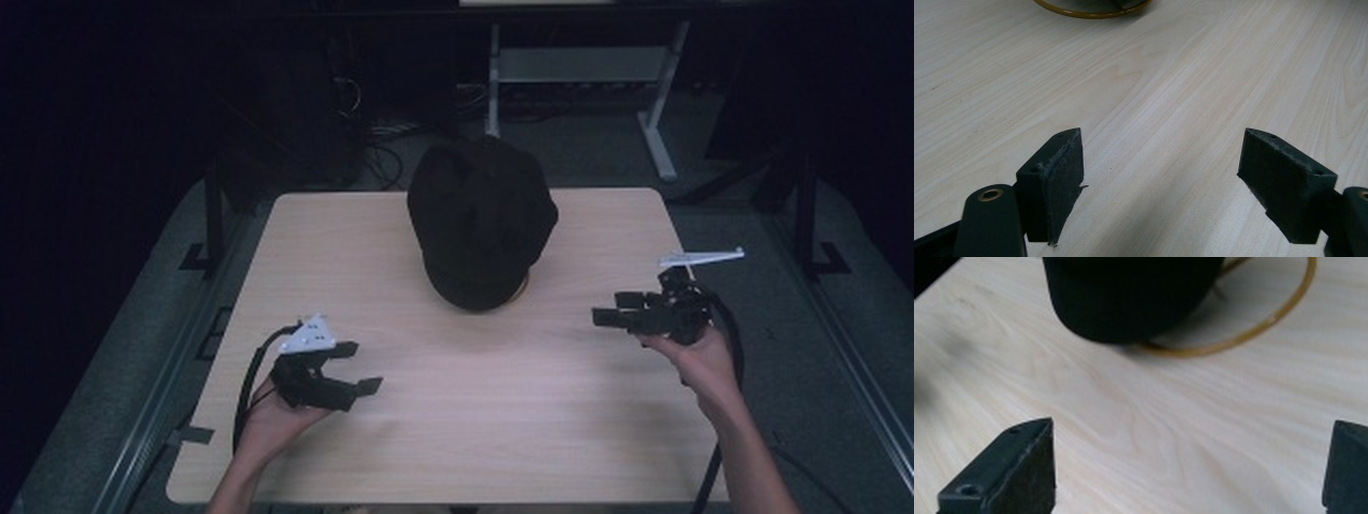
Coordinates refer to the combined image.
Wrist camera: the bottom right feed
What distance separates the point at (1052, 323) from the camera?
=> approx. 15.1in
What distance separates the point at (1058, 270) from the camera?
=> approx. 9.7in
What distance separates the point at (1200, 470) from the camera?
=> approx. 8.8in
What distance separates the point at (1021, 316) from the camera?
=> approx. 16.5in
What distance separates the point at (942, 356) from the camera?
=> approx. 17.4in
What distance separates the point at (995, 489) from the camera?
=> approx. 2.6in
